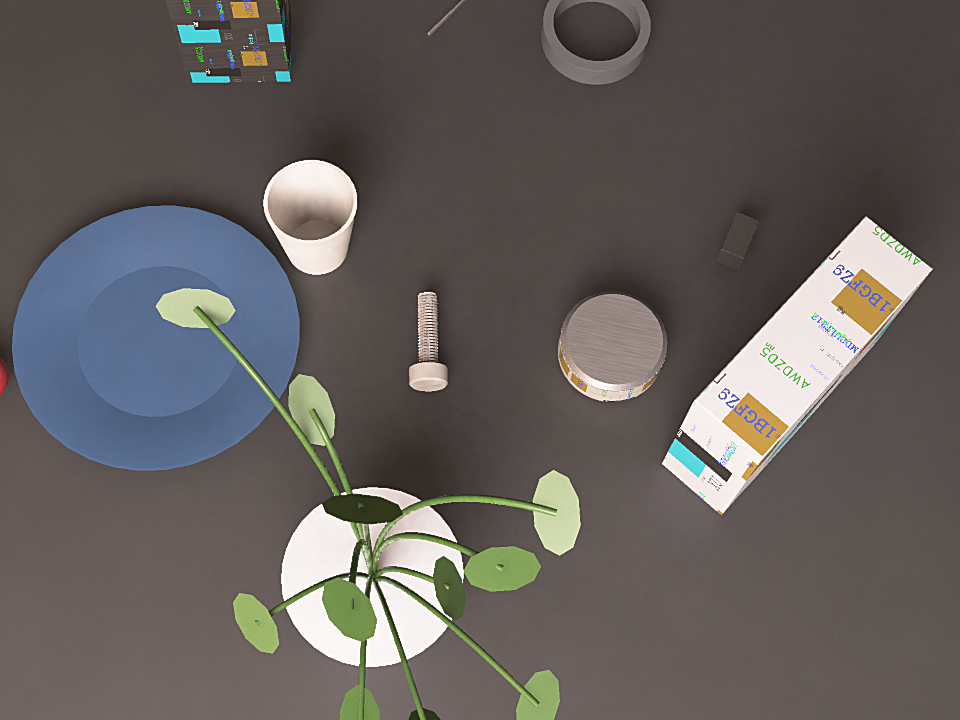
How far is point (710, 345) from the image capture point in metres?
1.241

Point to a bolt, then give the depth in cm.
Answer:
(427, 362), 119.5 cm

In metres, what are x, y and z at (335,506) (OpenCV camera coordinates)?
(-0.077, 0.078, 0.806)

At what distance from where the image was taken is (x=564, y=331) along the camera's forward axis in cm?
120.5

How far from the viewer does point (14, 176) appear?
1273 mm

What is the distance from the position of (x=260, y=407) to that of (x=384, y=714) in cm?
25.6

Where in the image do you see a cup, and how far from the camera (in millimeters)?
(312,214), 1256 millimeters

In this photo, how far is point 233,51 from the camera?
4.152 ft

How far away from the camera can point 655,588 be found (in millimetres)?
1169

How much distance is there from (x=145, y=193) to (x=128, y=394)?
17.9 centimetres

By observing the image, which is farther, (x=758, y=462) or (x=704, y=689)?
(x=704, y=689)

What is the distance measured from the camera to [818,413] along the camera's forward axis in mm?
1224

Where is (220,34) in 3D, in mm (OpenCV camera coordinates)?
(-212, -266, 1241)

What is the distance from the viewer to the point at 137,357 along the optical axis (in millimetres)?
1216

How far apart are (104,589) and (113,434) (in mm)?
120

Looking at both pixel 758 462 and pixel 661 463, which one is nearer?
pixel 758 462

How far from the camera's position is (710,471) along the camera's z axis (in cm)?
113.8

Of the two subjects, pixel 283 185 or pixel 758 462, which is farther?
pixel 283 185

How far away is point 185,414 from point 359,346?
14.8cm
